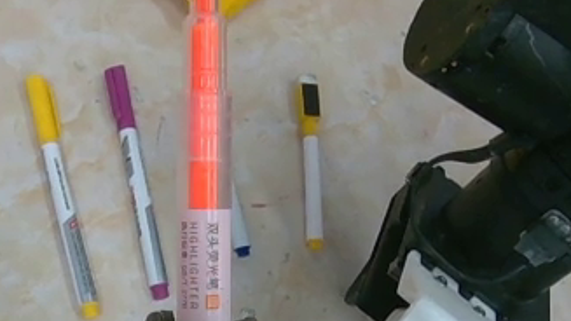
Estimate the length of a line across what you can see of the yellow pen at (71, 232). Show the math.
True size ≈ 14.1 cm
Edge pixels: (36, 75), (90, 318)
Apparent size = √((90 - 36)² + (318 - 75)²) = 249 px
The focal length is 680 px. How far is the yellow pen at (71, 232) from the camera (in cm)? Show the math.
Depth = focal length · true size / apparent size = 680 · 14.1 / 249 = 38.5 cm
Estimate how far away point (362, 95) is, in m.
0.451
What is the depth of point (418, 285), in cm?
25.5
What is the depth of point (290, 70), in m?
0.441
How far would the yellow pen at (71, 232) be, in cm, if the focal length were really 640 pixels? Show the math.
Depth = focal length · true size / apparent size = 640 · 14.1 / 249 = 36.2 cm
